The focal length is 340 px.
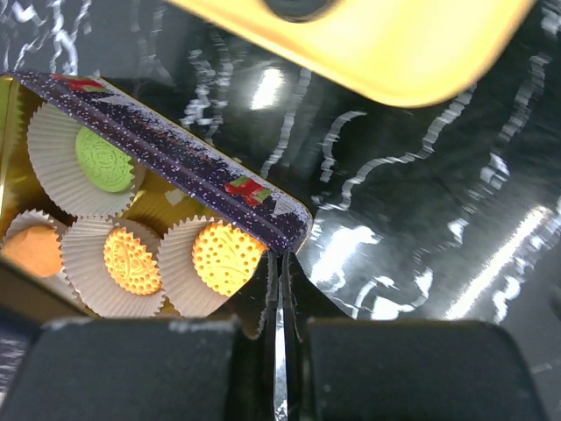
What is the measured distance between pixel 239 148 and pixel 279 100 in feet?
0.116

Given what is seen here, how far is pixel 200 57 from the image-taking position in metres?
0.185

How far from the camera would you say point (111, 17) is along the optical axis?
0.194 metres

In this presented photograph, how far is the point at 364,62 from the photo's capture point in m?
0.158

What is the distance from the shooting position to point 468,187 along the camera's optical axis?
164 millimetres

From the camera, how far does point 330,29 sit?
157mm

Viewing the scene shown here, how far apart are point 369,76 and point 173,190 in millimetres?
129

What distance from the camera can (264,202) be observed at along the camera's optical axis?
0.162 metres

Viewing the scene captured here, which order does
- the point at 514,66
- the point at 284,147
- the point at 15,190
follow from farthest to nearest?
1. the point at 15,190
2. the point at 284,147
3. the point at 514,66

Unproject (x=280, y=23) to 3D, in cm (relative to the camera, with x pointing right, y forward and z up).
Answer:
(-0.2, 16.1, 9.0)

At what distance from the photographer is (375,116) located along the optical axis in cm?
16.7

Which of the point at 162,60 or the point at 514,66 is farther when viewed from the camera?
the point at 162,60

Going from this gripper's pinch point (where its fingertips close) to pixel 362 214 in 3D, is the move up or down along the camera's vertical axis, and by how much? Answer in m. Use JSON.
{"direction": "up", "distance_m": 0.019}

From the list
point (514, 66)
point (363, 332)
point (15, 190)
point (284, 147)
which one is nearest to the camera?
point (363, 332)

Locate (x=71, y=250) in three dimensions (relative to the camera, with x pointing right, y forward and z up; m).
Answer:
(-0.138, 0.220, -0.023)

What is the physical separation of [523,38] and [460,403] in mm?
165

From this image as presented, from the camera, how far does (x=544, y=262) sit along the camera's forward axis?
0.163 metres

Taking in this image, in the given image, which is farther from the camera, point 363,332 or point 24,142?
point 24,142

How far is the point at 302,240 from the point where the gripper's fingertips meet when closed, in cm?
1.7

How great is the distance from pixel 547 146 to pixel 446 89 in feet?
0.166

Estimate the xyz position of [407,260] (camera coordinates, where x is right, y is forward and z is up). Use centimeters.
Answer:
(6.6, 18.4, -2.5)

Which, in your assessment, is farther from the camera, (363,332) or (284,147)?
(284,147)

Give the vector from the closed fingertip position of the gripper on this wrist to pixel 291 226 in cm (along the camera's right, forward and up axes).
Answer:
(0.5, 0.6, 1.4)

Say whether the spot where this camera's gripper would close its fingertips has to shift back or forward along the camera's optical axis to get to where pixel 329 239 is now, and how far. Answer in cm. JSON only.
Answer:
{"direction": "forward", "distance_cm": 4.5}

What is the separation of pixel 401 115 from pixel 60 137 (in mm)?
195

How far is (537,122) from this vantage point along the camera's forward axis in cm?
14.7

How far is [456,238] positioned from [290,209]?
0.085 metres
